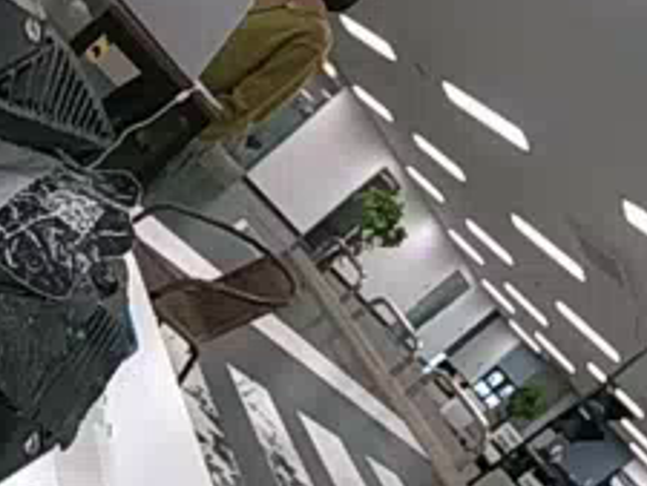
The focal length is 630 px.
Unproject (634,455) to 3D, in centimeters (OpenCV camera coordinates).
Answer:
(396.0, 272.0, 802.8)

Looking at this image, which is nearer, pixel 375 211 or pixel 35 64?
pixel 35 64

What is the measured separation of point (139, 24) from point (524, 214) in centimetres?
588.1

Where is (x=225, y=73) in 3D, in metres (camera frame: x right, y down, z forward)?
(-0.336, -0.582, 2.125)

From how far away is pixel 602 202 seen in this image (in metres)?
5.10

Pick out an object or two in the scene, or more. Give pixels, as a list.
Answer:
- packet [61, 228]

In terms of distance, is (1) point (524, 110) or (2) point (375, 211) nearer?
(1) point (524, 110)

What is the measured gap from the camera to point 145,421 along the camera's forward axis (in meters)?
0.59

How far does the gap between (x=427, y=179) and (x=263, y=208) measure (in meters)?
2.28

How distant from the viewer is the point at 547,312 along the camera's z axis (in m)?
7.81

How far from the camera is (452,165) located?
7498 mm

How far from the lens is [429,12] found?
212.99 inches

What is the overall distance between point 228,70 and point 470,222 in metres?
6.04

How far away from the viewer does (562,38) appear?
3949 millimetres

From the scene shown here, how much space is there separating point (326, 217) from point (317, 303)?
1050 mm

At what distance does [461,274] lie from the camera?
27.572 ft

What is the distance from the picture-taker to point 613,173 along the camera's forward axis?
15.057ft

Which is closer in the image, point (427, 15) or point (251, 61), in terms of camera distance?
point (251, 61)
